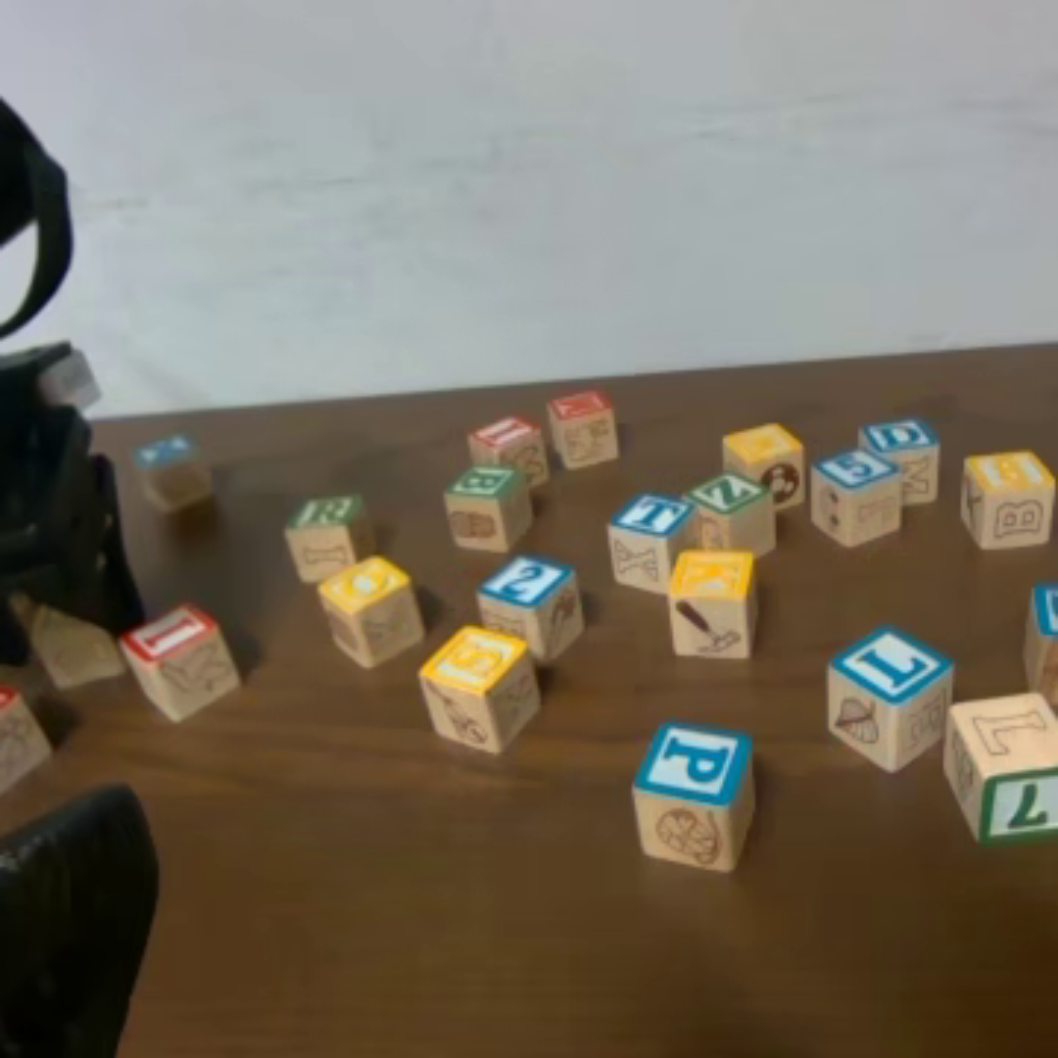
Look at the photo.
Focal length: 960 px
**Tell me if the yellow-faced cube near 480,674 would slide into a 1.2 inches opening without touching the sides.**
no

